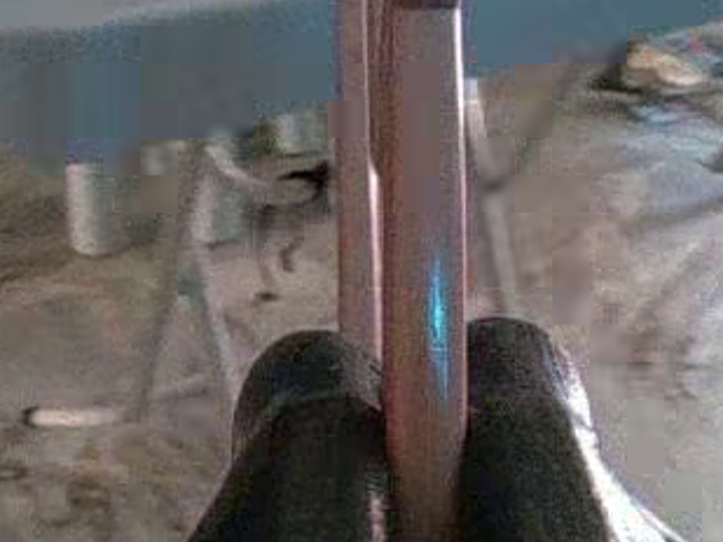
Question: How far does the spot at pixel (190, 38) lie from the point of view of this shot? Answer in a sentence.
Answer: From where the picture was taken, the spot at pixel (190, 38) is about 28.6 cm away.

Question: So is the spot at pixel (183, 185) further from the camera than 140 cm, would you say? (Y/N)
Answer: N.

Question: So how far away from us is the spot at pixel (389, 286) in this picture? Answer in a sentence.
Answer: The spot at pixel (389, 286) is at a depth of 7.7 cm.

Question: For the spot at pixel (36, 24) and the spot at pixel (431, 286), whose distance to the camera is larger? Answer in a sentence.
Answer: Ranking the spot at pixel (36, 24) and the spot at pixel (431, 286) by depth, the farther comes out as the spot at pixel (36, 24).

